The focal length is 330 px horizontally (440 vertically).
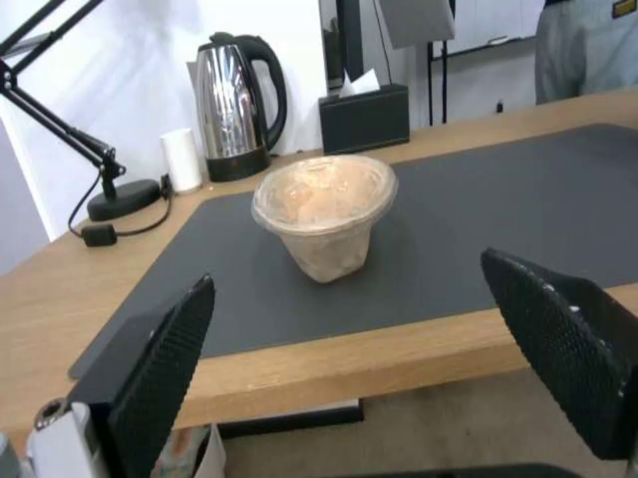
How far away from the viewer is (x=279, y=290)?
1.067 ft

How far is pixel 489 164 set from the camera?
524 millimetres

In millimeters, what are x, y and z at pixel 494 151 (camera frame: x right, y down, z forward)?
(315, -122, 573)

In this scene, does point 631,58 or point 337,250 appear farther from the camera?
point 631,58

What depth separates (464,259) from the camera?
310 mm

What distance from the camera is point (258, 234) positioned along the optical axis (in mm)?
456

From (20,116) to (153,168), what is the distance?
335mm

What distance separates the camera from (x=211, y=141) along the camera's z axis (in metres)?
0.71

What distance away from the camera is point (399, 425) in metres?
1.13

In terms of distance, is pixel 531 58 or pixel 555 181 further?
pixel 531 58

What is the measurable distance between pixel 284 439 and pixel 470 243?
999 mm

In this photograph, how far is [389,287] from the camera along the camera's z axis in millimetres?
296

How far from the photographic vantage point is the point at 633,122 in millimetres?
568

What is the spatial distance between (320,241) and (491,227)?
208 millimetres

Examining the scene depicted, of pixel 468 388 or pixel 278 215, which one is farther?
pixel 468 388

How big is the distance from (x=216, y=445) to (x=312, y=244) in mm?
802

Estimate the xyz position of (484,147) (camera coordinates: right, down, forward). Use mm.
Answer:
(315, -135, 607)

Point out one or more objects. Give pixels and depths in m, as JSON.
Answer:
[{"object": "mat", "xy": [498, 206], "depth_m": 0.391}]
